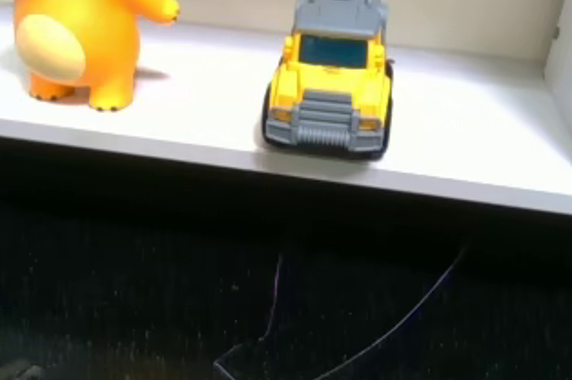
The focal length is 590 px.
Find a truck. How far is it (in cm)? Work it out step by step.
Location: (332, 71)
Edges: (279, 59), (391, 75)
Size in the image = √((391 − 279)² + (75 − 59)²) = 113 px
Physical size ≈ 5.4 cm
Distance from the camera = focal length × physical size ÷ size in the image = 590 × 5.4 ÷ 113 = 28.2 cm
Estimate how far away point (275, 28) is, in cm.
46.0
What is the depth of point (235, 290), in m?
0.355
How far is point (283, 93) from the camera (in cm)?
27.7
